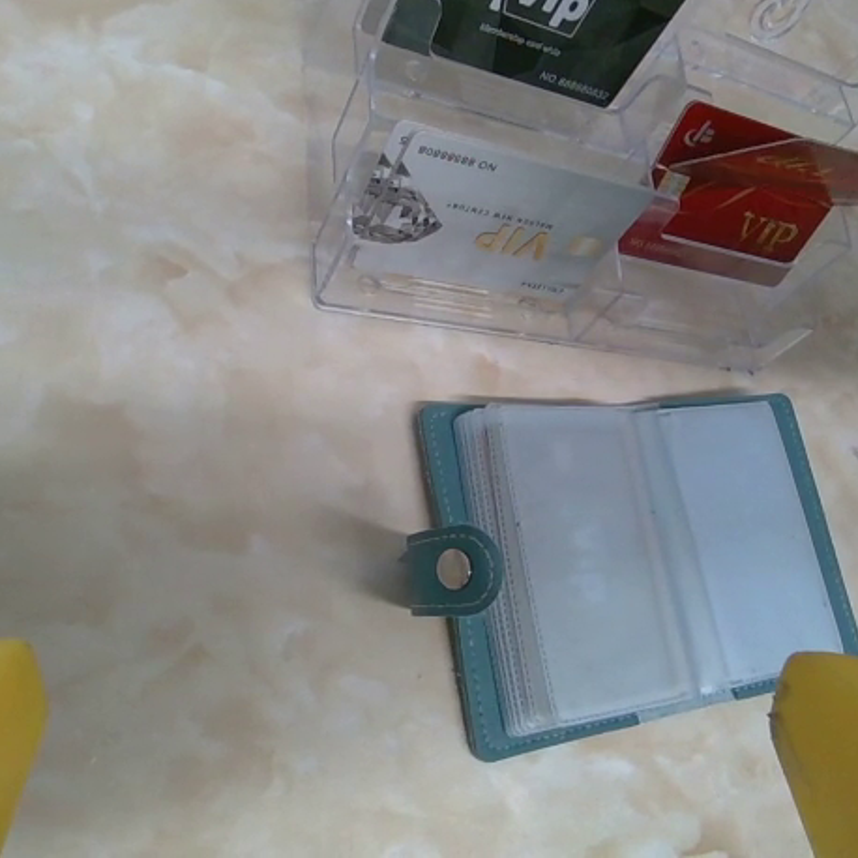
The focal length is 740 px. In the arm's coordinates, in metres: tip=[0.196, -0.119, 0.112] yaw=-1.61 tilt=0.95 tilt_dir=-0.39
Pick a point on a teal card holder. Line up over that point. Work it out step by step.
Teal card holder: pixel (459, 600)
Going straight down, the gripper lands at: (224, 705)
Error right in the image: about 0.051 m
Error up in the image: about 0.025 m
Image right, in the arm's axes = (cos(yaw), sin(yaw)) = (cos(-1.61), sin(-1.61)) = (-0.039, -0.999)
Image up, in the arm's axes = (-sin(yaw), cos(yaw)) = (0.999, -0.039)
Move = error right * image right + error up * image up = 0.051 * (-0.039, -0.999) + 0.025 * (0.999, -0.039) = (0.023, -0.052) m
New position = tip + move = (0.196, -0.119) + (0.023, -0.052) = (0.219, -0.171) m
Length of the move = sqrt(0.023^2 + (-0.052)^2) = 0.057 m
Lined up before the move (within 0.02 m)? 0.057 >= 0.02, so no
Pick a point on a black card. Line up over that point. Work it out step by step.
Black card: pixel (562, 25)
Going straight down, the gripper lands at: (224, 705)
Error right in the image: about 0.067 m
Error up in the image: about 0.192 m
Image right, in the arm's axes = (cos(yaw), sin(yaw)) = (cos(-1.61), sin(-1.61)) = (-0.039, -0.999)
Image up, in the arm's axes = (-sin(yaw), cos(yaw)) = (0.999, -0.039)
Move = error right * image right + error up * image up = 0.067 * (-0.039, -0.999) + 0.192 * (0.999, -0.039) = (0.189, -0.074) m
New position = tip + move = (0.196, -0.119) + (0.189, -0.074) = (0.385, -0.193) m
Length of the move = sqrt(0.189^2 + (-0.074)^2) = 0.203 m
Lined up before the move (within 0.02 m)? 0.203 >= 0.02, so no
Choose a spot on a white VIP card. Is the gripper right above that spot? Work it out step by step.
White VIP card: pixel (463, 212)
Going straight down, the gripper lands at: (224, 705)
Error right in the image: about 0.050 m
Error up in the image: about 0.139 m
Image right, in the arm's axes = (cos(yaw), sin(yaw)) = (cos(-1.61), sin(-1.61)) = (-0.039, -0.999)
Image up, in the arm's axes = (-sin(yaw), cos(yaw)) = (0.999, -0.039)
Move = error right * image right + error up * image up = 0.050 * (-0.039, -0.999) + 0.139 * (0.999, -0.039) = (0.137, -0.055) m
New position = tip + move = (0.196, -0.119) + (0.137, -0.055) = (0.333, -0.174) m
Length of the move = sqrt(0.137^2 + (-0.055)^2) = 0.148 m
Lined up (within 0.02 m)? 0.148 >= 0.02, so no
